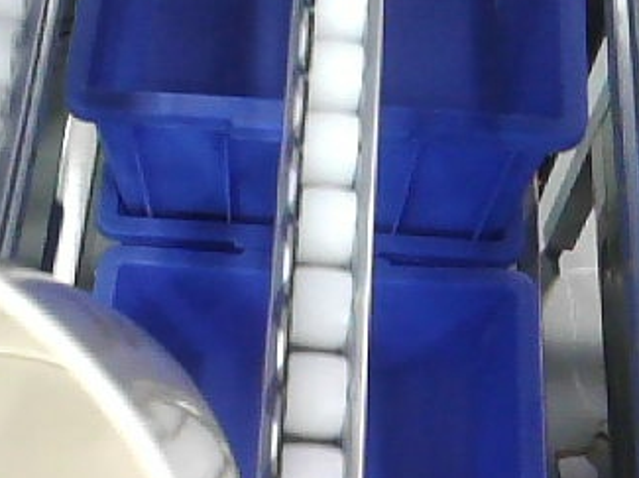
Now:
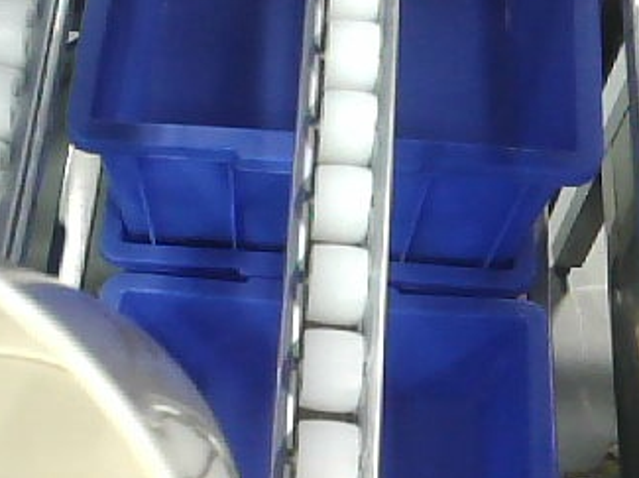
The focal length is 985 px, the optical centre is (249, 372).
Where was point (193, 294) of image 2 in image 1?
[188, 265]
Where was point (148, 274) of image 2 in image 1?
[144, 246]
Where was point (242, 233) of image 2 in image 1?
[236, 204]
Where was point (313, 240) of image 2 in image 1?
[303, 187]
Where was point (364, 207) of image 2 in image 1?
[352, 154]
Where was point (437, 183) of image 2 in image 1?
[427, 152]
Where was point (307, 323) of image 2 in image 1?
[297, 265]
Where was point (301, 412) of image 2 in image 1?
[291, 348]
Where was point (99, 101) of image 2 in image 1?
[95, 71]
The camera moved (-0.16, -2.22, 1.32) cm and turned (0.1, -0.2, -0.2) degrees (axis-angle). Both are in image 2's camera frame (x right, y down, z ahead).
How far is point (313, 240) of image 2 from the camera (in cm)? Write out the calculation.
In image 1: (303, 187)
Lens distortion: small
With the camera's turn undone = (303, 187) rotated by (-0.1, 0.2, 0.2) degrees = (307, 189)
Shift in y = 189 - 240 = -51 px
Pixels from centre = 189 - 372 = -183 px
Depth = (focal length * move down - pixels from centre * move ahead) / shift = (985 * (-2.22) - (-183) * 1.32) / (-51) = (-2186.7 - (-241.56)) / (-51) = -1945.14 / (-51) = 38.1 cm
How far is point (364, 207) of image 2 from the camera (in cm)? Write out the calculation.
In image 1: (352, 154)
Lens distortion: small
With the camera's turn undone = (352, 154) rotated by (-0.1, 0.2, 0.2) degrees = (356, 156)
Shift in y = 156 - 207 = -51 px
Pixels from centre = 156 - 372 = -216 px
Depth = (focal length * move down - pixels from centre * move ahead) / shift = (985 * (-2.22) - (-216) * 1.32) / (-51) = (-2186.7 - (-285.12)) / (-51) = -1901.58 / (-51) = 37.3 cm
